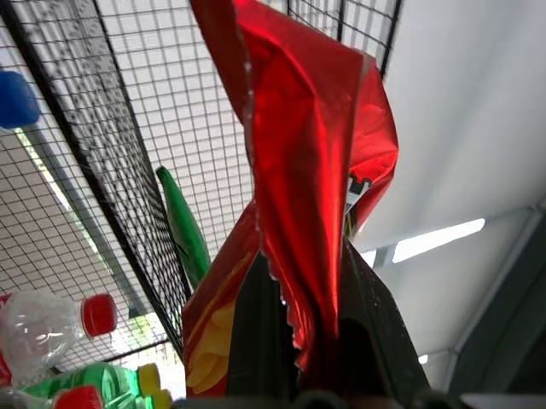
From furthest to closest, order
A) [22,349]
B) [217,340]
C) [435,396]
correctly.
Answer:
[22,349] > [217,340] > [435,396]

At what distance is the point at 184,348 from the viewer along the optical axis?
0.11 metres

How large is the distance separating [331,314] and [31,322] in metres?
0.26

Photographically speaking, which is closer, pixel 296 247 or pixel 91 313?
pixel 296 247

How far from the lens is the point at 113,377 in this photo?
313 millimetres

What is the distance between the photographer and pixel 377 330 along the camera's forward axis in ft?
0.21

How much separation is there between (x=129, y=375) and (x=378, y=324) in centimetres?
33.3

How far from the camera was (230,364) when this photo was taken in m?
0.06

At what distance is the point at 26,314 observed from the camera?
0.24 meters

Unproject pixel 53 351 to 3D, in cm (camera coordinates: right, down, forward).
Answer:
(-15.9, 10.6, 24.0)

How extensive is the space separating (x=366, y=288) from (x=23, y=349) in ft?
0.85

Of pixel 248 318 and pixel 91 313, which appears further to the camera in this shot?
pixel 91 313

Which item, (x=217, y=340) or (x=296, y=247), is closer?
(x=296, y=247)

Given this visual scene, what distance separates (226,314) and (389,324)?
5.0 centimetres

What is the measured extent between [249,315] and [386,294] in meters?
0.03

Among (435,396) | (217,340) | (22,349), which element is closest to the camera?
(435,396)

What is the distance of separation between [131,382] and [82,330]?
10.2 centimetres

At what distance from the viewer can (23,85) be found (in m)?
0.18

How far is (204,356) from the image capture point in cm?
10.3

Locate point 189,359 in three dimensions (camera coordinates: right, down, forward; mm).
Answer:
(-26, 47, 103)

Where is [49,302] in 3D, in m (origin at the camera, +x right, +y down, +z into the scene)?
(-0.167, 0.072, 0.250)

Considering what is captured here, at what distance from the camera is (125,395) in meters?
0.31

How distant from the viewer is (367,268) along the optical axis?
0.08 meters
